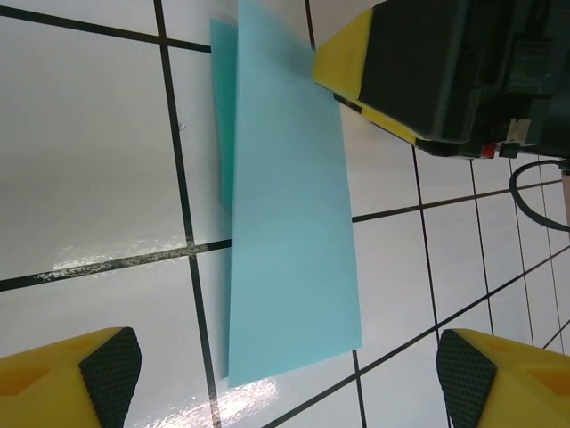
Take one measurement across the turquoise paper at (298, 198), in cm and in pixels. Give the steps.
True size ≈ 19.5 cm
Endpoints: (294, 368), (302, 43)
Size in pixels = √((302 - 294)² + (368 - 43)²) = 325 px
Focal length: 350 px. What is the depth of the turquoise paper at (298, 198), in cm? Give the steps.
Depth = focal length × true size / size in pixels = 350 × 19.5 / 325 = 21.0 cm
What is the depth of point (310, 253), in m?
0.211
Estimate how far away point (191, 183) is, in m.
0.169
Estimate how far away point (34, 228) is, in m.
0.130
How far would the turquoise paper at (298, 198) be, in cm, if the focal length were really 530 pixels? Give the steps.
Depth = focal length × true size / size in pixels = 530 × 19.5 / 325 = 31.8 cm
